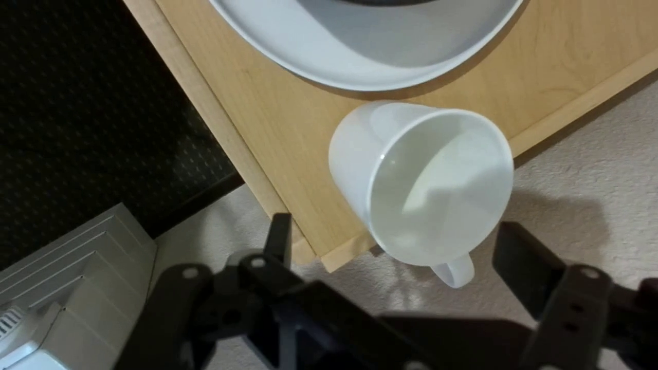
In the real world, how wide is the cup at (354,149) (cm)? Around 8.6 cm.
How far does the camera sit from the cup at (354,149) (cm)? Around 23.0 cm.
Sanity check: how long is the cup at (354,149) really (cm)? Around 12.3 cm.
